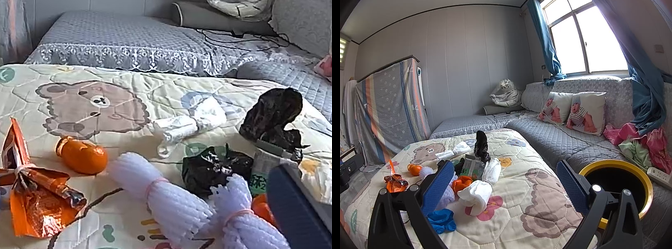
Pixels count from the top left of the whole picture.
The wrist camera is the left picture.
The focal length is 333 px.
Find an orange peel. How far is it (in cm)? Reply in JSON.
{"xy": [84, 157], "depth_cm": 40.6}
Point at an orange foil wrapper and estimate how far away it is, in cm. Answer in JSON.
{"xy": [38, 198], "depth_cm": 31.1}
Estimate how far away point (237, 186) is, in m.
0.33
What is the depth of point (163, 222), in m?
0.31
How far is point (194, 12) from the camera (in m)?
2.14
